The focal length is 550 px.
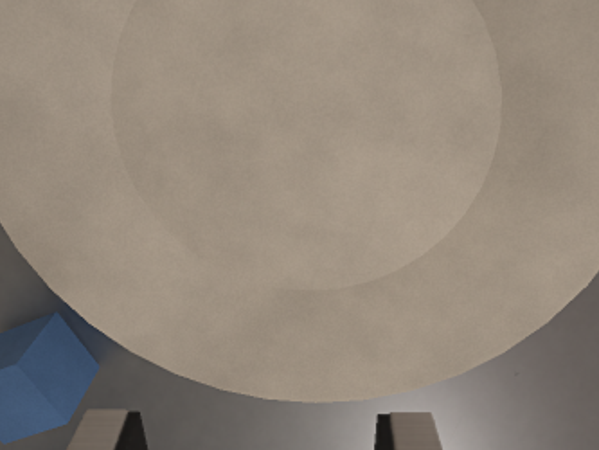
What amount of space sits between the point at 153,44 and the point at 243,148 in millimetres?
44

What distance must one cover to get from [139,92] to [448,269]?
0.127m

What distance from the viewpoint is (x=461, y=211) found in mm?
198

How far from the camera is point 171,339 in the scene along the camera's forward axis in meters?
0.223

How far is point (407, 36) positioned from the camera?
172 mm

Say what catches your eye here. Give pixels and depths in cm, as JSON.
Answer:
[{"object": "cube", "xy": [27, 378], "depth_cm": 21.1}, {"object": "plate", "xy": [315, 108], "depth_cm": 18.5}]

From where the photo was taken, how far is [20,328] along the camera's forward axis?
23.9cm

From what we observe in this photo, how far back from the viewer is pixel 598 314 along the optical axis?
0.219 m

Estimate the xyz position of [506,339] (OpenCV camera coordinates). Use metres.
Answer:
(0.079, 0.044, 0.210)

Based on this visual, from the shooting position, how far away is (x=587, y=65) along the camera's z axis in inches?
6.52

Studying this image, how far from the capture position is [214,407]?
257 millimetres

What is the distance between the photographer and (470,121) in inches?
7.20

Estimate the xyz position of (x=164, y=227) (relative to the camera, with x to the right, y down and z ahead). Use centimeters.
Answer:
(-5.1, 0.1, 21.0)
